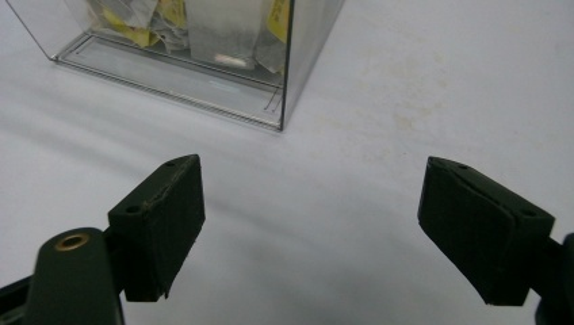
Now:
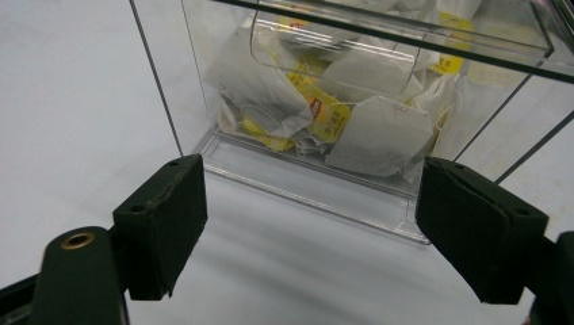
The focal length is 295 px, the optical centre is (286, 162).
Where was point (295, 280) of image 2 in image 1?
[136, 159]
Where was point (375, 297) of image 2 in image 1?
[213, 173]
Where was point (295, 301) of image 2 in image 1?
[130, 176]
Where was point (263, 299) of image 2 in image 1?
[97, 174]
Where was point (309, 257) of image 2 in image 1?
[156, 141]
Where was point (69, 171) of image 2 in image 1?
out of view
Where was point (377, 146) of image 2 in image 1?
[220, 24]
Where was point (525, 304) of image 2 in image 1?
[367, 180]
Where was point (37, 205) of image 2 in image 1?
out of view
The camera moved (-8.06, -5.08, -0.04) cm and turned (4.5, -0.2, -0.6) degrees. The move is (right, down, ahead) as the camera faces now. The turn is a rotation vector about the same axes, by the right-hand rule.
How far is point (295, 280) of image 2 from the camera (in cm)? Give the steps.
Same point in image 1: (136, 159)
Lens distortion: small
Without the rotation = (136, 159) rotated by (-4.5, 0.2, 0.6) degrees = (137, 181)
Disparity in x = 137 − 295 = -158 px
Pixels from centre = 137 − 286 = -149 px
Depth = (focal length × move right − pixels from centre × move ahead) ÷ disparity = (295 × (-8.06) − (-149) × (-0.04)) ÷ (-158) = (-2377.7 − 5.96) ÷ (-158) = -2383.66 ÷ (-158) = 15.1 cm
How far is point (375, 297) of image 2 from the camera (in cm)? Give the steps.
Same point in image 1: (213, 173)
Lens distortion: small
Without the rotation = (213, 173) rotated by (-4.5, 0.2, 0.6) degrees = (213, 196)
Disparity in x = 213 − 375 = -162 px
Pixels from centre = 213 − 286 = -73 px
Depth = (focal length × move right − pixels from centre × move ahead) ÷ disparity = (295 × (-8.06) − (-73) × (-0.04)) ÷ (-162) = (-2377.7 − 2.92) ÷ (-162) = -2380.62 ÷ (-162) = 14.7 cm
